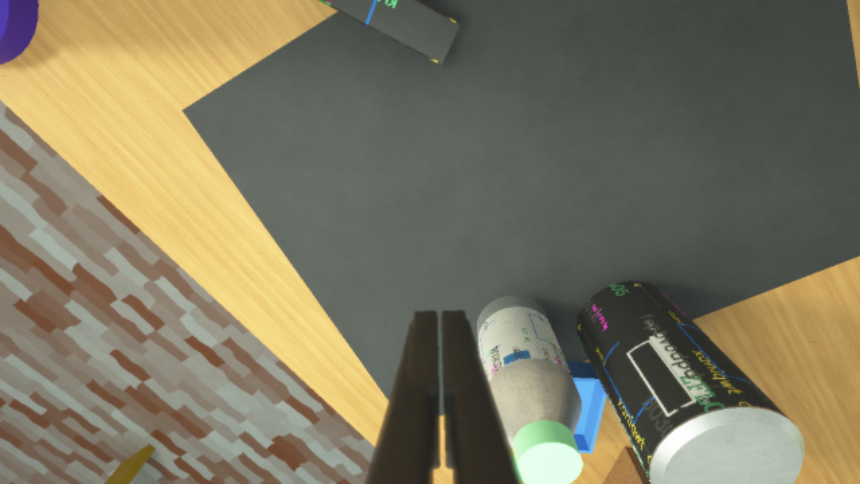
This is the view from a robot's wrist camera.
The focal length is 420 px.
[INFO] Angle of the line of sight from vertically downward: 22°
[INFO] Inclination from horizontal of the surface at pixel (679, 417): 89°
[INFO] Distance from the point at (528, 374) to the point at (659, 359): 6.5 centimetres
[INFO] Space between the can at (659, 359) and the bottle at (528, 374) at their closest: 1.9 centimetres
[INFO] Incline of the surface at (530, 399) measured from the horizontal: 62°
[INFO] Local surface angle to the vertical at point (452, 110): 90°
